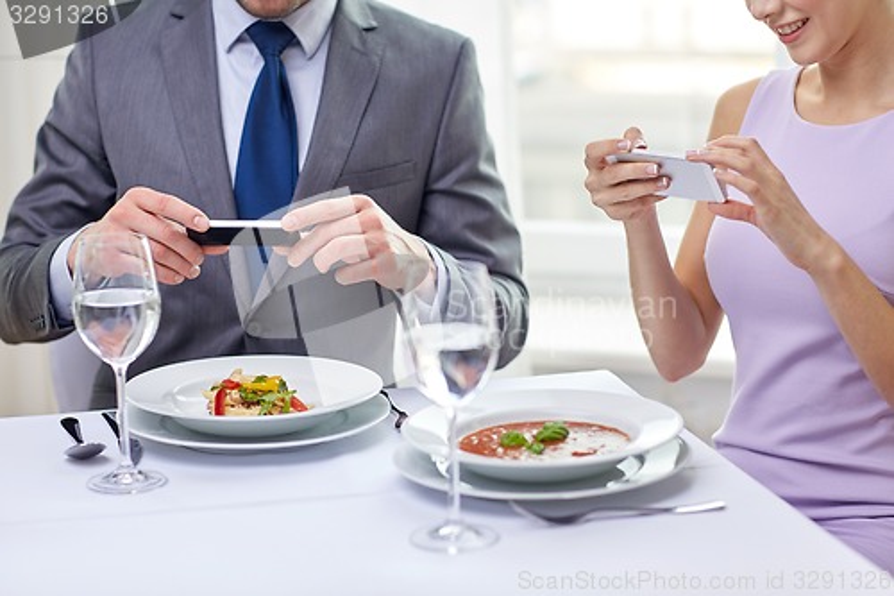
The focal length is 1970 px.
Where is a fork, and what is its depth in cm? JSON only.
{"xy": [615, 512], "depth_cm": 167.4}
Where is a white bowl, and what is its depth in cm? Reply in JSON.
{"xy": [548, 407], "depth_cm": 188.8}
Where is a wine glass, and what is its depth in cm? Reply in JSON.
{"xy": [451, 380], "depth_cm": 159.9}
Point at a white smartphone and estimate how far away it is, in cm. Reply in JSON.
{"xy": [680, 176], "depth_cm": 201.4}
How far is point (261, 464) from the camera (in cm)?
184.1
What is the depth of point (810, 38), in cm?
215.4
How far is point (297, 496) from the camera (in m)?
1.747
